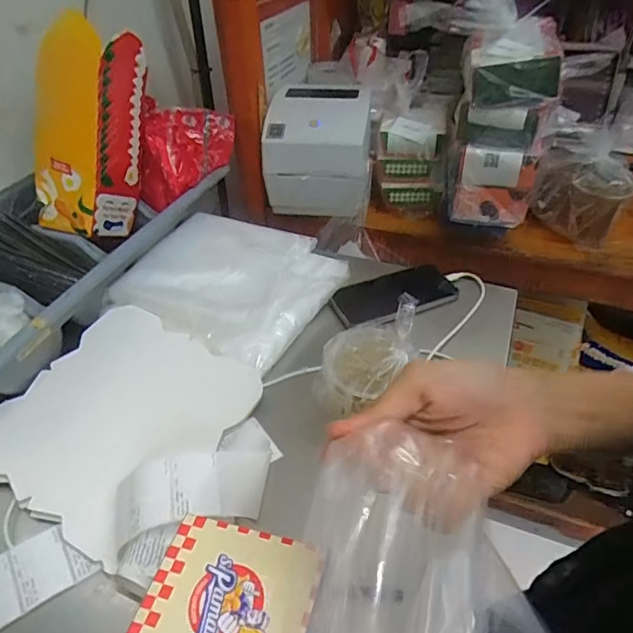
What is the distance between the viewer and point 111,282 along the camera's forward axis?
682mm

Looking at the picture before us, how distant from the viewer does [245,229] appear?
769 millimetres

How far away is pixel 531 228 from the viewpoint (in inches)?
32.24

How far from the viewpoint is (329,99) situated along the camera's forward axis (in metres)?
0.890

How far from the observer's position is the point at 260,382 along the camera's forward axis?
1.923 feet

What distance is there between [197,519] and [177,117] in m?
0.668

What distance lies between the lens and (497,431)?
26.8 cm

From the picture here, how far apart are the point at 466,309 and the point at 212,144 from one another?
0.499 m

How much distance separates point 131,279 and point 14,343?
173 mm

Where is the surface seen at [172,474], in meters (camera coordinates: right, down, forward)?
(-0.129, 0.141, 0.450)

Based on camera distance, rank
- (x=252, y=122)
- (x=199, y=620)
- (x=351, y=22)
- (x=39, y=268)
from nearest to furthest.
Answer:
(x=199, y=620) < (x=39, y=268) < (x=252, y=122) < (x=351, y=22)

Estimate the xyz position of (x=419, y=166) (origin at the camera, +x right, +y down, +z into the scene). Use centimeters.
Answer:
(18.1, -26.4, 88.4)

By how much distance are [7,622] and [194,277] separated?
42.1 cm

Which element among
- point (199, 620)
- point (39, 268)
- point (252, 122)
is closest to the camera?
point (199, 620)

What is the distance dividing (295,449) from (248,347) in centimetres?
14.5

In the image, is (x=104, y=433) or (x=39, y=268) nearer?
(x=104, y=433)

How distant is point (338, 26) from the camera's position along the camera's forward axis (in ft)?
4.004

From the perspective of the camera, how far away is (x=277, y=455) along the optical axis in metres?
0.525

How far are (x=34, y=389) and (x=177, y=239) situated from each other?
0.945 ft

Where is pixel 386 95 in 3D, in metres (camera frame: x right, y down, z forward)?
(0.134, -0.424, 0.963)

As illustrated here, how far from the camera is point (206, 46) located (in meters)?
1.081

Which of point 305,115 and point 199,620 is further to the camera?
point 305,115

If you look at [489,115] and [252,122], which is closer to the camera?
[489,115]
